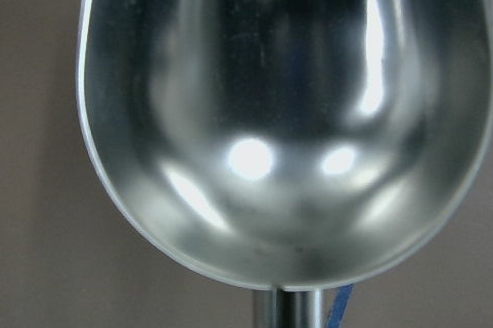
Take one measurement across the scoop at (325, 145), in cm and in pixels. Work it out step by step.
Actual span ≈ 10.6 cm
Opposite edges: (87, 145), (486, 145)
Apparent span = 486 - 87 = 399 px
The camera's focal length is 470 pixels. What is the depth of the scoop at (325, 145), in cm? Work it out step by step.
Distance = focal length · actual span / apparent span = 470 · 10.6 / 399 = 12.5 cm
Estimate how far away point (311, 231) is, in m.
0.12
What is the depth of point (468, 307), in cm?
34.1
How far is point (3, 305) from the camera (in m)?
0.31
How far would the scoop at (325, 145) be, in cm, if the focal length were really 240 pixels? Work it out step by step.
Distance = focal length · actual span / apparent span = 240 · 10.6 / 399 = 6.4 cm
